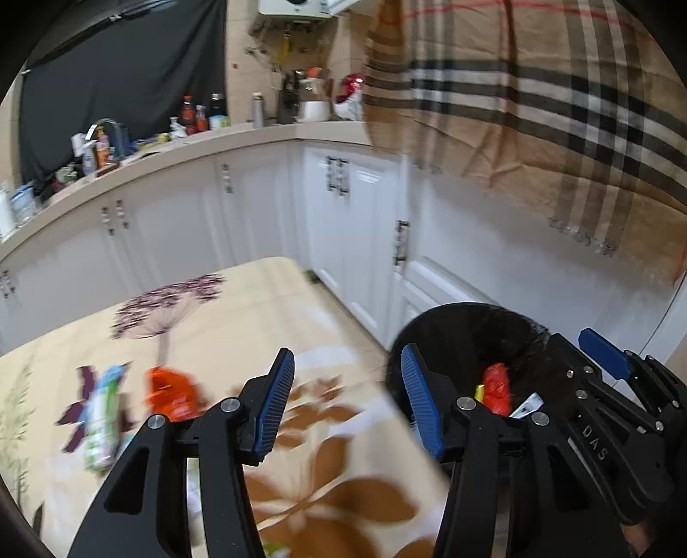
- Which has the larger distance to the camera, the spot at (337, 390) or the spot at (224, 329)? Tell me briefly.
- The spot at (224, 329) is more distant.
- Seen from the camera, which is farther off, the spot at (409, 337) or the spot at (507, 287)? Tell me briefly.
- Looks like the spot at (507, 287).
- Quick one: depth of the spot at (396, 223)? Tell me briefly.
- About 63.2 cm.
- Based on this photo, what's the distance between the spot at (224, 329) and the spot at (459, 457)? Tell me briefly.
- That's roughly 24.2 cm.
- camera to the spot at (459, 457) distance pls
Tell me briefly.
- 6.3 cm.
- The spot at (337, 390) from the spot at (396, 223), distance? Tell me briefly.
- Best guess: 51.9 cm.
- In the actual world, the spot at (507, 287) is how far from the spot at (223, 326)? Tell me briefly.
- About 45.0 cm, straight-line.
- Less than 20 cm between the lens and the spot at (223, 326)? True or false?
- false
